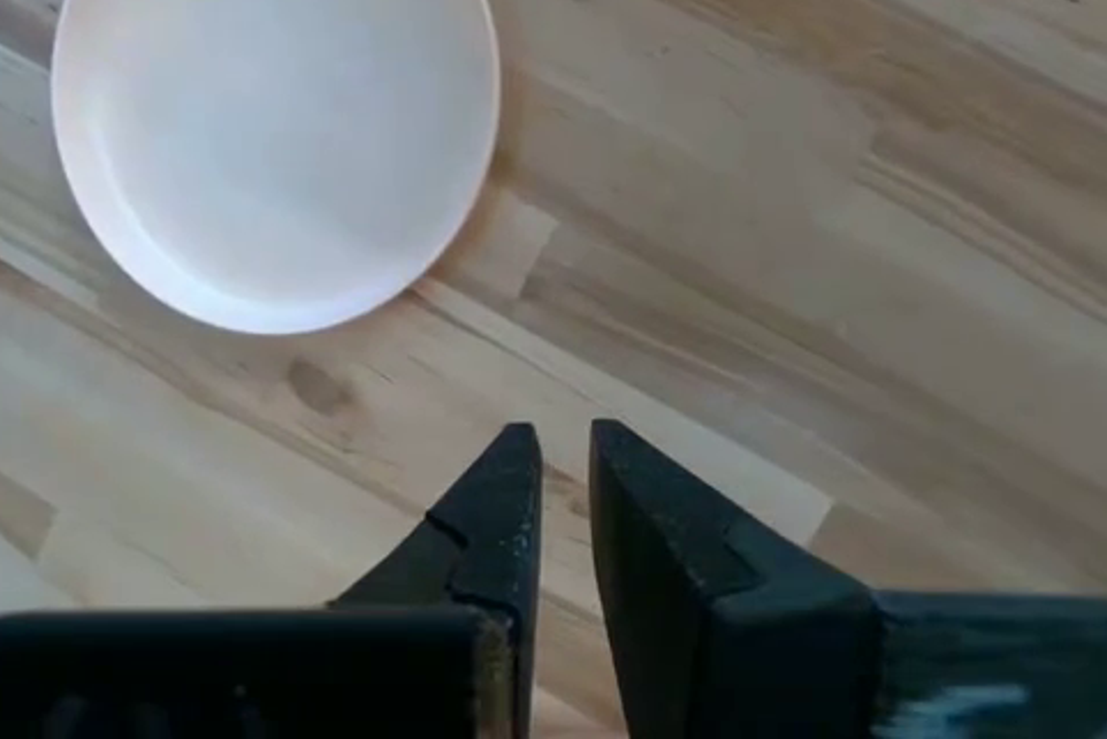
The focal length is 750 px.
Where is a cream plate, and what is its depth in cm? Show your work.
Pixel: (279, 70)
Endpoints: (56, 122), (495, 122)
Span in the image = 495 - 56 = 439 px
Actual span ≈ 18.3 cm
Distance from the camera = focal length * actual span / span in the image = 750 * 18.3 / 439 = 31.3 cm
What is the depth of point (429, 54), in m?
0.29
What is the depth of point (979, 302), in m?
0.27
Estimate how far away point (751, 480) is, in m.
0.29
